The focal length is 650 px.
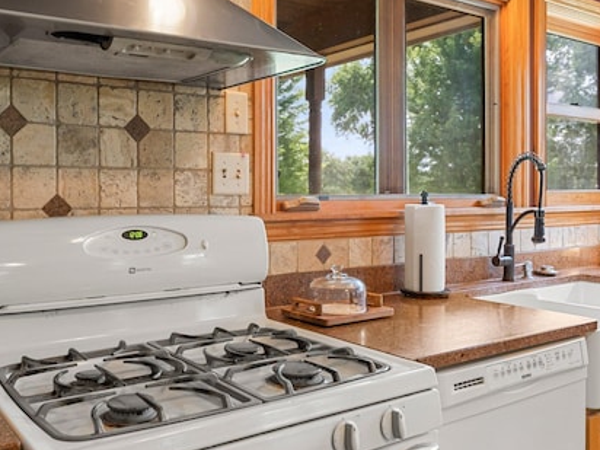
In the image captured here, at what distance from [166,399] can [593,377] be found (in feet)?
4.03

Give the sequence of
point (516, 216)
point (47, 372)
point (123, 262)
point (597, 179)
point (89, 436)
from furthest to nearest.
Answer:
point (597, 179) > point (516, 216) > point (123, 262) > point (47, 372) > point (89, 436)

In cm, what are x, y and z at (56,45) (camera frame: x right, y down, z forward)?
(-51, -37, 134)

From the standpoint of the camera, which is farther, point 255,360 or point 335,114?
point 335,114

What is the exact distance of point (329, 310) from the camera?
5.86 feet

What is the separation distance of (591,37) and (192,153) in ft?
7.52

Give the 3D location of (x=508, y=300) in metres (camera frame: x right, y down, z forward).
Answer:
(0.75, 0.27, 2.39)

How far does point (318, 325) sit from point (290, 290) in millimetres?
292

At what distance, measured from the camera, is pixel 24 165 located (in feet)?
5.02

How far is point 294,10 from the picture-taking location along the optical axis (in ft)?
7.06

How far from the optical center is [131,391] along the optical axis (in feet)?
3.80

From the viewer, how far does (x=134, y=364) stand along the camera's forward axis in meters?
1.37

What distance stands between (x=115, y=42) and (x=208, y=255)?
0.59 metres

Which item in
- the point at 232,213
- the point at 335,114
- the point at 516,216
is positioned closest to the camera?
the point at 232,213

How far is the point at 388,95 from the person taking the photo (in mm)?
2348

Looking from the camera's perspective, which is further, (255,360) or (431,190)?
(431,190)

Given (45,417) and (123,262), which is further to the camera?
(123,262)

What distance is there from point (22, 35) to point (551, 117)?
94.0 inches

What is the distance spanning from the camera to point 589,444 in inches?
70.8

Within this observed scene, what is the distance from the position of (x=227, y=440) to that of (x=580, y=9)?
2664 mm

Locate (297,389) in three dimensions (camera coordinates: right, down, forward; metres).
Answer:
(0.00, 0.30, 1.19)

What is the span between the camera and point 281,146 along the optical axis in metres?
2.13

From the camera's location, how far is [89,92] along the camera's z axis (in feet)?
5.33
